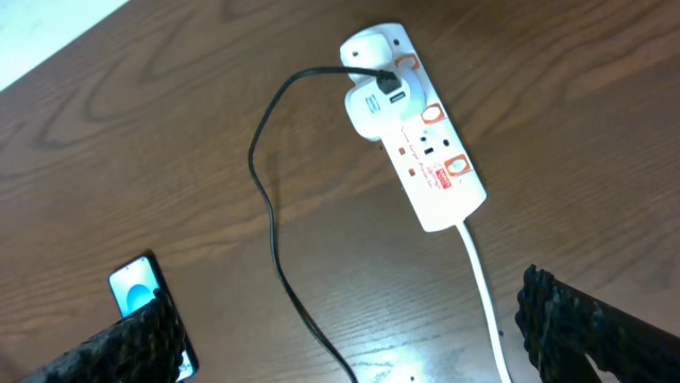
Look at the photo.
Prompt: What depth would a depth sensor at the camera report for the spot at pixel <413, 116>? In centimeters, please. Reply in plain English.
Response: The camera is 32.3 centimetres from the spot at pixel <413, 116>.

Prompt: depth from camera for the spot at pixel <377, 55>
In centimeters, please. Reply in plain English.
Response: The camera is 32.8 centimetres from the spot at pixel <377, 55>.

Prompt: Could you work out the distance between the spot at pixel <162, 64> and the spot at pixel <377, 55>? In centimeters, please. Reply in plain English.
Response: Roughly 28.2 centimetres in a straight line.

Prompt: I'd like the distance from the camera to the spot at pixel <190, 245>. In centimeters, please. Reply in plain English.
Response: I'd say 41.8 centimetres.

Prompt: distance from the spot at pixel <75, 92> to the spot at pixel <585, 59>? In centimeters, please. Reply in plain English.
Response: It's about 60.9 centimetres.

Prompt: Okay, the spot at pixel <239, 86> versus the spot at pixel <75, 92>: which one's closer to the camera? Reply in plain English.
Response: The spot at pixel <239, 86> sits closer.

Prompt: Please give distance of the spot at pixel <190, 245> from the spot at pixel <239, 86>. In centimeters, please. Reply in plain English.
Response: Around 19.9 centimetres.

Prompt: Tell me the distance from the viewpoint to the spot at pixel <162, 64>. In centimeters, please. Reply in plain English.
Response: Maybe 43.3 centimetres.

